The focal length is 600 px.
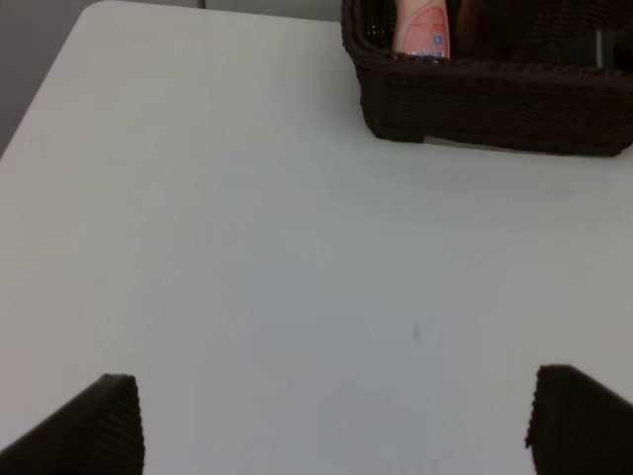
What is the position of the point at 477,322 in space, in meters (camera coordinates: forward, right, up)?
(0.431, 0.111, -0.058)

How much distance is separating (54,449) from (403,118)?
46.3 centimetres

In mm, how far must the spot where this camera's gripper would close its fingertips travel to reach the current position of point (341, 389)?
275

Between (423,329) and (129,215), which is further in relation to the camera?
(129,215)

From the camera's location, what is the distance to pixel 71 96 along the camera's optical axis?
1.811ft

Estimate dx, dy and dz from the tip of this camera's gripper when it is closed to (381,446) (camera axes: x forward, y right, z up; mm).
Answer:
(246, 33, -96)

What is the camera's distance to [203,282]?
0.44 metres

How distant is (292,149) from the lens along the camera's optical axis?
0.53m

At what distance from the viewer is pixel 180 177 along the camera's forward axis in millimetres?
500

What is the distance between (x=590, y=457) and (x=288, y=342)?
0.32 meters

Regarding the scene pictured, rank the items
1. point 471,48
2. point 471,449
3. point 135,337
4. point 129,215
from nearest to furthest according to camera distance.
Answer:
point 471,449 < point 135,337 < point 129,215 < point 471,48

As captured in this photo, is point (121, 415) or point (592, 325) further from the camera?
point (592, 325)

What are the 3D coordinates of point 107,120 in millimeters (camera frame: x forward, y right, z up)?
(537, -190, 107)

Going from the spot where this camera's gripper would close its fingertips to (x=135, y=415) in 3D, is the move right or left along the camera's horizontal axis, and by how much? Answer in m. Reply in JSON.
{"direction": "left", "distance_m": 0.039}

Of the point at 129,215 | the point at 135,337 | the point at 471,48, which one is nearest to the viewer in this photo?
the point at 135,337

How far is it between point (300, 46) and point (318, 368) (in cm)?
36.7

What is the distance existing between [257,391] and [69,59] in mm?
392

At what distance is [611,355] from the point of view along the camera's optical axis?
0.42 meters

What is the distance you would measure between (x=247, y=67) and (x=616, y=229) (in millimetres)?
369

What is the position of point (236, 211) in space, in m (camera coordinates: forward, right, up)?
(0.482, -0.068, 0.024)

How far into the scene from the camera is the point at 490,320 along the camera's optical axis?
1.420 ft

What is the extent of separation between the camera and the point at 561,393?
4.31 inches

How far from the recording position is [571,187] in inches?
20.63

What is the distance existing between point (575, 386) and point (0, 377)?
0.37 metres

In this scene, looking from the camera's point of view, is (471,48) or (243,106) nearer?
(243,106)

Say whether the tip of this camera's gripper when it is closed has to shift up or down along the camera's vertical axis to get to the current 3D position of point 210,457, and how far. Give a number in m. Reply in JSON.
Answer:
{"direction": "down", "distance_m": 0.098}

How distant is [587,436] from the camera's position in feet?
0.33
